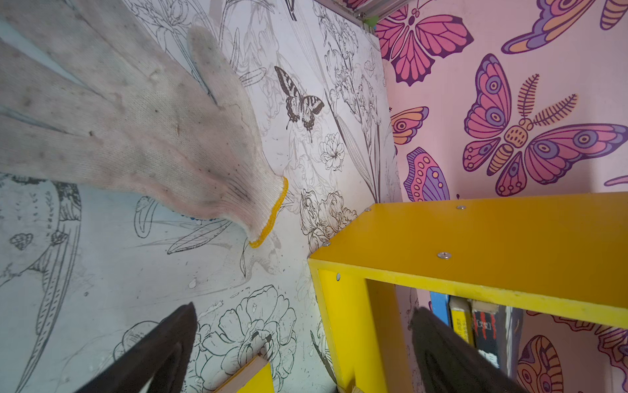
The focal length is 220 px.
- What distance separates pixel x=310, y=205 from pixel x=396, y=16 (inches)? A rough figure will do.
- Looks like 19in.
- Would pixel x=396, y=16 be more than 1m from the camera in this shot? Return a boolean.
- false
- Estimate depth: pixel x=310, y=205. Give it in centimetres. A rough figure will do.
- 28cm, roughly.
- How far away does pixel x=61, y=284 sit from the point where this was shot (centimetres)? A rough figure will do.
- That's 12cm.
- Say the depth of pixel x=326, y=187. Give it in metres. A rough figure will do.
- Roughly 0.31m from the viewpoint.
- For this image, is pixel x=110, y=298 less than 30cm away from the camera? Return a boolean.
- true
